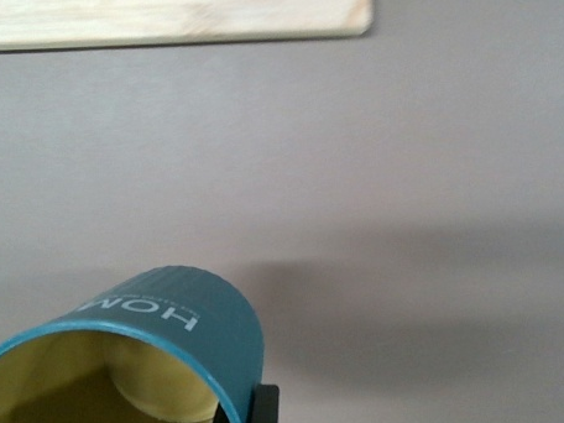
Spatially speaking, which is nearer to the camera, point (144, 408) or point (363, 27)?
point (144, 408)

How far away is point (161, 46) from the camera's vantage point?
1.017 ft

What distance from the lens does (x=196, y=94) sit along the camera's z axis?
31.0 centimetres

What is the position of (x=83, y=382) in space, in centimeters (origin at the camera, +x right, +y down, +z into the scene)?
(-7.9, 6.8, 18.6)

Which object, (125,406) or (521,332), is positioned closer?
(125,406)

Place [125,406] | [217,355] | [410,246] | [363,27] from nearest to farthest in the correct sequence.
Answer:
[217,355], [125,406], [363,27], [410,246]

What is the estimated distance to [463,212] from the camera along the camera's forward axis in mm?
306

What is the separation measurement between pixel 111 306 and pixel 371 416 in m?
0.249

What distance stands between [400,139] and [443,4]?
83 millimetres

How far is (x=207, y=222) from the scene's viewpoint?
1.043 feet

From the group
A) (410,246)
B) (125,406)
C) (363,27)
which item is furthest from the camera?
(410,246)

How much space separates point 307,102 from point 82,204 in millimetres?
165

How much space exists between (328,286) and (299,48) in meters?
0.153

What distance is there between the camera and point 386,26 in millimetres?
297

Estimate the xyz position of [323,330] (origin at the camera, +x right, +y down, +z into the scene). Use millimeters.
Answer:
(28, 81, 321)

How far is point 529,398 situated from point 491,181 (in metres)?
0.152

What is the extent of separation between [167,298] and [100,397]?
7.5 cm

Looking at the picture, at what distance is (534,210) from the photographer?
0.302 meters

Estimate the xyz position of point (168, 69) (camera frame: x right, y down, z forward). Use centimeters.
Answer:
(-7.2, -9.0, 30.9)

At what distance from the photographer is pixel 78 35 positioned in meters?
0.294

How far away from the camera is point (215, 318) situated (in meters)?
0.156

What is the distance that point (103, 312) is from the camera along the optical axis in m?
0.129
